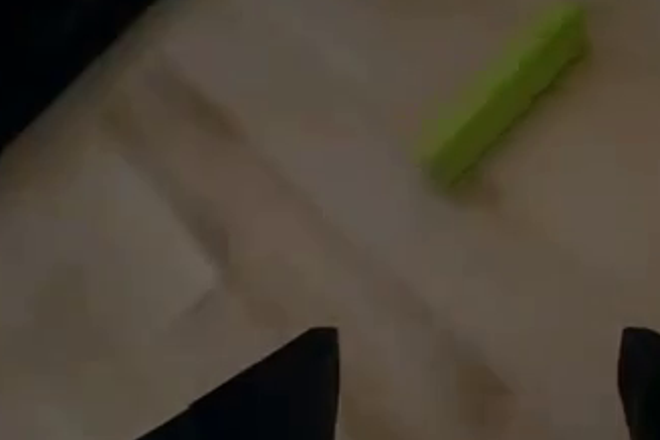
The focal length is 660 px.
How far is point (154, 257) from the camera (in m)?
0.279
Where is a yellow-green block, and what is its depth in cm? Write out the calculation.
Location: (465, 136)
Edge pixels: (428, 172), (583, 12)
Size in the image = sqrt((583 - 428)^2 + (172 - 12)^2) = 223 px
True size ≈ 7.7 cm
Depth = focal length * true size / size in the image = 660 * 7.7 / 223 = 22.8 cm
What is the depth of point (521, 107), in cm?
23.0
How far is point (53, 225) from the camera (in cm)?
31.1
